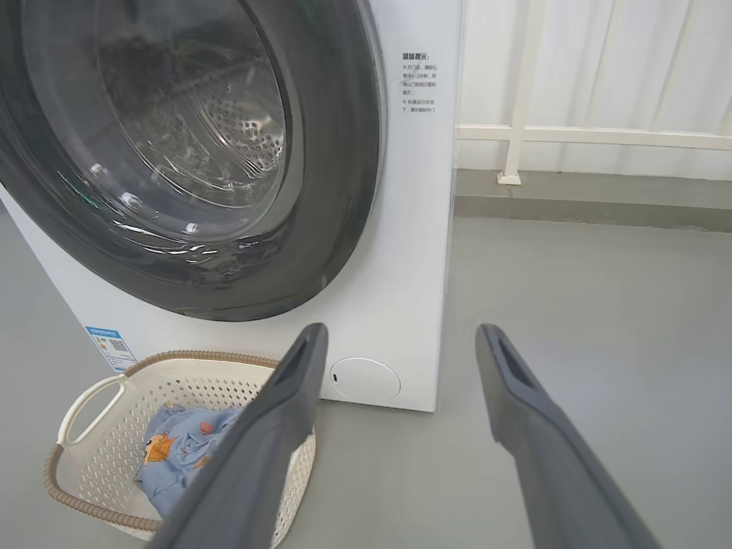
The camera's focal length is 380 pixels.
Is the gap between the camera and pixel (x=65, y=406) smaller than 0.3 m? Return a boolean.
false
what depth is the perforated steel drum near (x=237, y=129) at
Round it.
roughly 0.42 m
What's the difference between how far pixel (x=540, y=258) is and how far pixel (x=94, y=39) is from the camera? Round it.
roughly 0.53 m
I need to know which is nearer the camera, pixel (x=336, y=44) or pixel (x=322, y=265).
pixel (x=336, y=44)
Depth to pixel (x=33, y=152), please. Round it.
roughly 0.42 m
depth from camera for pixel (x=139, y=151)
Round it.
roughly 0.46 m
